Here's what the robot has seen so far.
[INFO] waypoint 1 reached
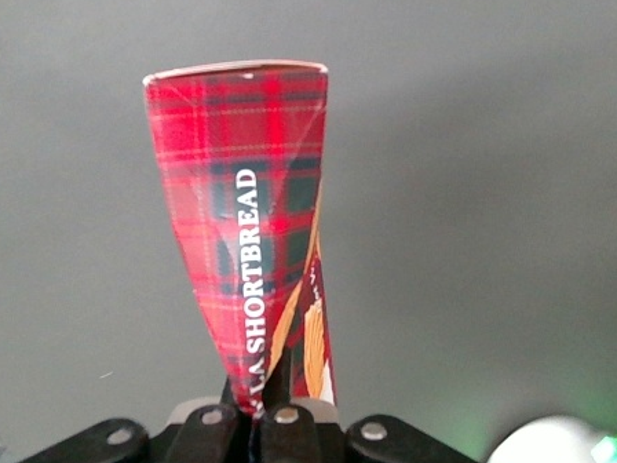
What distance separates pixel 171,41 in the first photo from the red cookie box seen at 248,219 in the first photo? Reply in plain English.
Close to 18.6 in.
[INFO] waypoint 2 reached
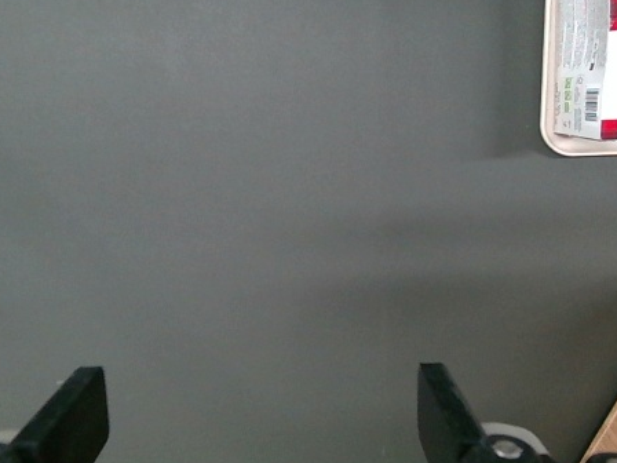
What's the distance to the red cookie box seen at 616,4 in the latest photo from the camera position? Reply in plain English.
16.7 in, roughly.
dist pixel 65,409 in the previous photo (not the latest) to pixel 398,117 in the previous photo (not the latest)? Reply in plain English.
Somewhere around 21.9 in.
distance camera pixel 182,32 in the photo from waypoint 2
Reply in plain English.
I'd estimate 20.8 in.
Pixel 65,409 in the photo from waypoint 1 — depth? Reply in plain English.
Roughly 27.4 in from the viewpoint.
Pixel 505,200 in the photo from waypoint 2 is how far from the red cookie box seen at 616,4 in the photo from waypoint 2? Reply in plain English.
roughly 8.4 in
